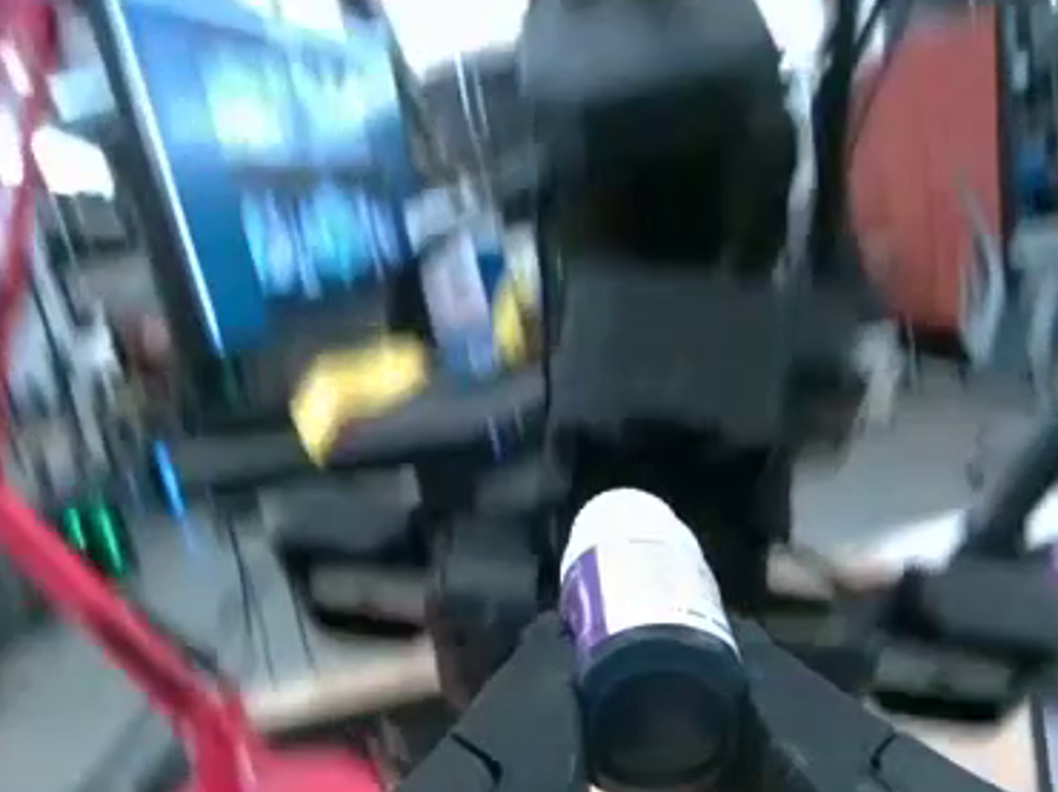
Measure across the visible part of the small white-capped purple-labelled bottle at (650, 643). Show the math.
Physical span ≈ 1.5 cm
Opposite edges: (576, 657), (733, 629)
Span in the image = √((733 - 576)² + (657 - 629)²) = 159 px
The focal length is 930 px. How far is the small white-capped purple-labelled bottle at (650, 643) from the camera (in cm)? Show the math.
Depth = focal length × physical span / span in the image = 930 × 1.5 / 159 = 8.8 cm
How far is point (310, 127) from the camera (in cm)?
124.9
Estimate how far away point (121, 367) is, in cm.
476.0
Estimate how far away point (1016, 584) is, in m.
0.21
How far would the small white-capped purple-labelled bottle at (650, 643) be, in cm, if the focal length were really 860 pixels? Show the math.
Depth = focal length × physical span / span in the image = 860 × 1.5 / 159 = 8.1 cm
